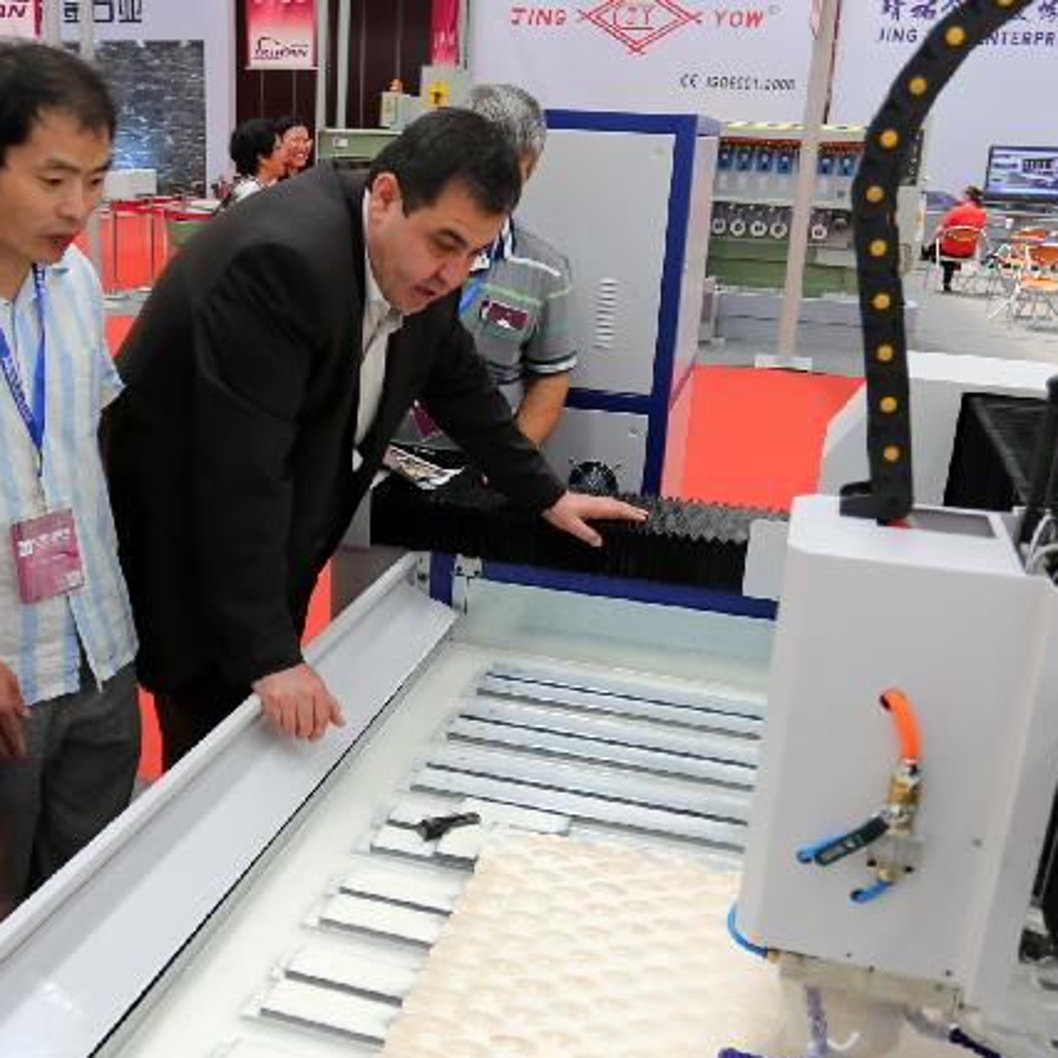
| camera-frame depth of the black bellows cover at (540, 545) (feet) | 8 |
